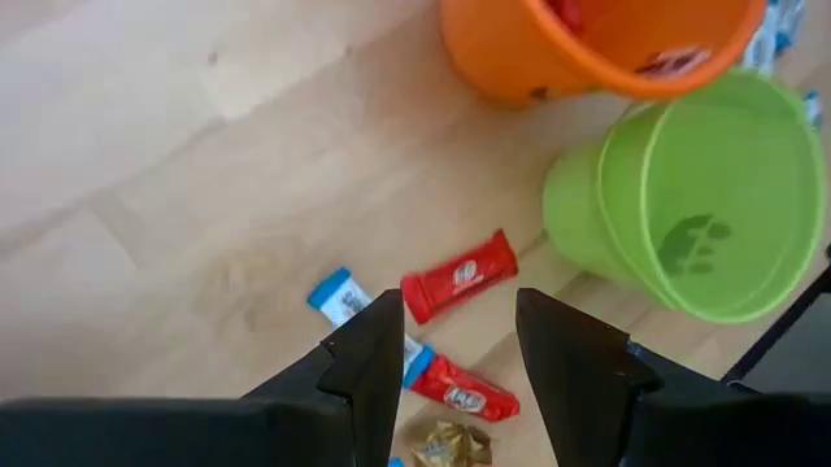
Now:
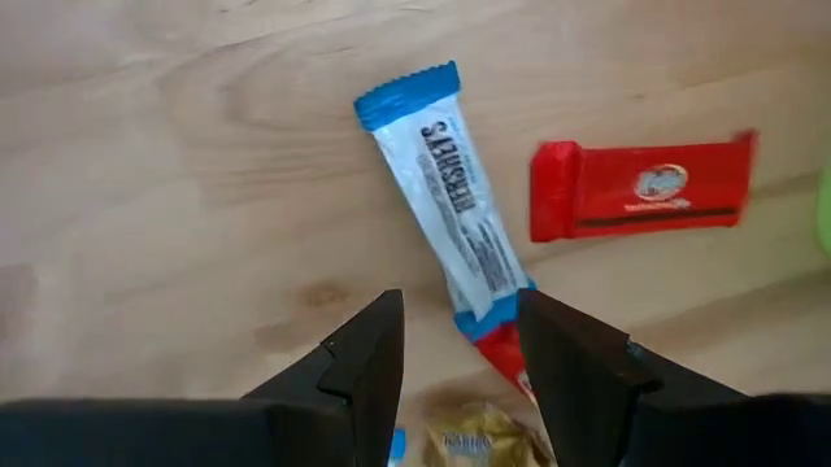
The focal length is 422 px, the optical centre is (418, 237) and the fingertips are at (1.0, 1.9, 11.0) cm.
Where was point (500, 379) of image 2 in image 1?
[438, 404]
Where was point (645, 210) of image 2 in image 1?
[464, 288]
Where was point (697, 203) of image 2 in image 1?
[487, 274]
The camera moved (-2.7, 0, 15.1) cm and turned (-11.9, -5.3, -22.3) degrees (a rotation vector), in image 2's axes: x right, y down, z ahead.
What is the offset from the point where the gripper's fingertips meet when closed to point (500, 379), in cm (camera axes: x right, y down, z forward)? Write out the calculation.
Match in image 1: (438, 404)
Lens distortion: small
Corrected for the turn = (438, 404) rotated by (11.9, 5.3, 22.3) degrees = (429, 314)
Shift in x = 429 - 500 = -71 px
Pixels from centre = 429 - 418 = 11 px
Depth = (focal length * move right - pixels from centre * move ahead) / shift = (422 * (-2.7) - 11 * 15.1) / (-71) = (-1139.4 - 166.1) / (-71) = -1305.5 / (-71) = 18.4 cm
Right of the camera = (x - centre x) * depth / focal length = (500 - 418) * 18.4 / 422 = 3.6 cm
Down from the camera = (y - centre y) * depth / focal length = (379 - 237) * 18.4 / 422 = 6.2 cm
From the fingertips = (right, down, depth) - fingertips = (3.6, 6.2, 18.4) - (1.0, 1.9, 11.0) = (2.6, 4.3, 7.4) cm
Would the fingertips close on that exact spot? no
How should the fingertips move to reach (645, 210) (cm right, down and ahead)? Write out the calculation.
Match in image 1: (464, 288)
Lens distortion: small
Corrected for the turn = (464, 288) rotated by (11.9, 5.3, 22.3) degrees = (497, 224)
Shift in x = 497 - 645 = -148 px
Pixels from centre = 497 - 418 = 79 px
Depth = (focal length * move right - pixels from centre * move ahead) / shift = (422 * (-2.7) - 79 * 15.1) / (-148) = (-1139.4 - 1192.9) / (-148) = -2332.3 / (-148) = 15.8 cm
Right of the camera = (x - centre x) * depth / focal length = (645 - 418) * 15.8 / 422 = 8.5 cm
Down from the camera = (y - centre y) * depth / focal length = (210 - 237) * 15.8 / 422 = -1.0 cm
From the fingertips = (right, down, depth) - fingertips = (8.5, -1.0, 15.8) - (1.0, 1.9, 11.0) = (7.5, -2.9, 4.8) cm
Would the fingertips close on that exact spot? no
